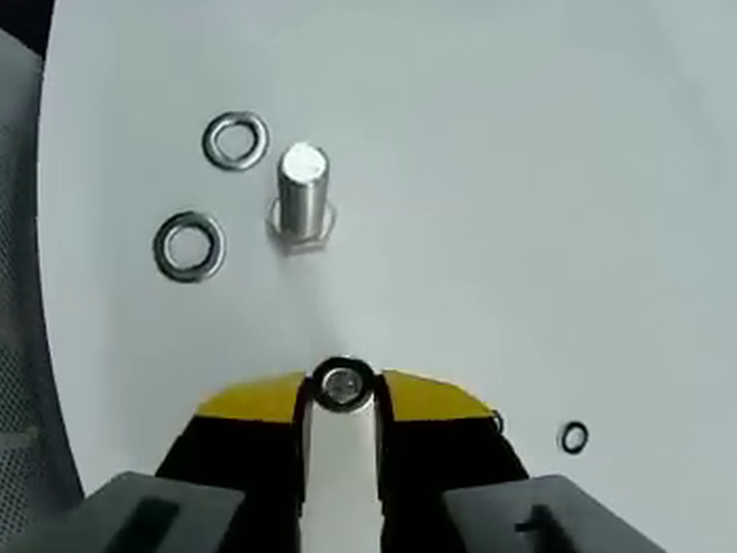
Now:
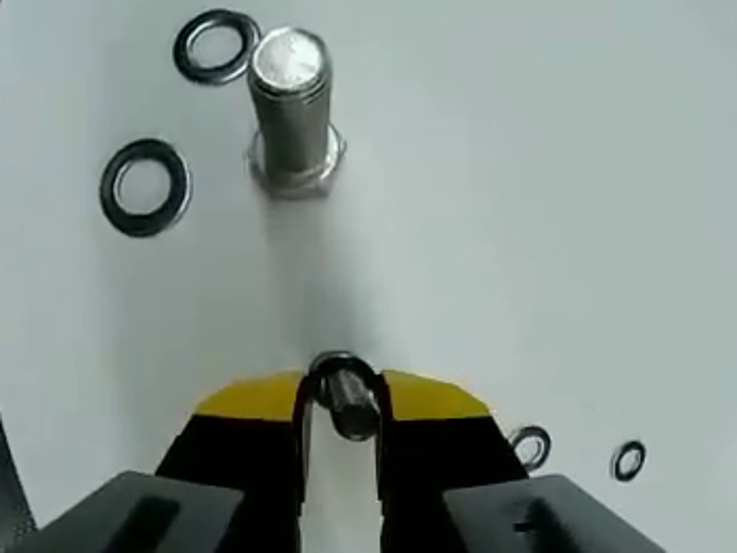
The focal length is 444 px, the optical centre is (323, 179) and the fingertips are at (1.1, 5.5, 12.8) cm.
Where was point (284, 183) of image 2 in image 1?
[294, 242]
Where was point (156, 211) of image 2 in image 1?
[199, 264]
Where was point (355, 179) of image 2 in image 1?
[347, 236]
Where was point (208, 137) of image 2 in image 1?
[234, 209]
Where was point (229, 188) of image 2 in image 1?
[253, 247]
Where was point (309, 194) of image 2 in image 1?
[312, 248]
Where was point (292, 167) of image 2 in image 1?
[300, 230]
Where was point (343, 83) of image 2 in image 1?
[331, 165]
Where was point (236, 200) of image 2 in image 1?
[259, 255]
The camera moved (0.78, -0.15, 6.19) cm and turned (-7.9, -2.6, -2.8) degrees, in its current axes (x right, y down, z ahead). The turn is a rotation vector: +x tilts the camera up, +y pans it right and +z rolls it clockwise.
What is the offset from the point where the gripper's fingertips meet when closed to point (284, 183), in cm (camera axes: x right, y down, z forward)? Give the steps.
Same point in image 1: (294, 242)
Lens distortion: small
Without the rotation = (294, 242) rotated by (7.9, 2.6, 2.8) degrees = (313, 179)
Disparity in x = 313 - 284 = 29 px
Pixels from centre = 313 - 323 = -10 px
Depth = (focal length * move right - pixels from centre * move ahead) / disparity = (444 * 0.78 - (-10) * 6.19) / 29 = (346.32 - (-61.9)) / 29 = 408.22 / 29 = 14.1 cm
Right of the camera = (x - centre x) * depth / focal length = (284 - 323) * 14.1 / 444 = -1.2 cm
Down from the camera = (y - centre y) * depth / focal length = (183 - 179) * 14.1 / 444 = 0.1 cm
From the fingertips = (right, down, depth) - fingertips = (-1.2, 0.1, 14.1) - (1.1, 5.5, 12.8) = (-2.3, -5.4, 1.3) cm
Between the fingers? no
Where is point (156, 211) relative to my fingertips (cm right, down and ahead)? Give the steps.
Same point in image 1: (199, 264)
Lens distortion: small
Without the rotation = (199, 264) rotated by (7.9, 2.6, 2.8) degrees = (220, 196)
Disparity in x = 220 - 156 = 64 px
Pixels from centre = 220 - 323 = -103 px
Depth = (focal length * move right - pixels from centre * move ahead) / disparity = (444 * 0.78 - (-103) * 6.19) / 64 = (346.32 - (-637.57)) / 64 = 983.89 / 64 = 15.4 cm
Right of the camera: about -6.1 cm
Down from the camera: about 1.2 cm
From the fingertips = (right, down, depth) - fingertips = (-6.1, 1.2, 15.4) - (1.1, 5.5, 12.8) = (-7.2, -4.3, 2.6) cm
Between the fingers? no
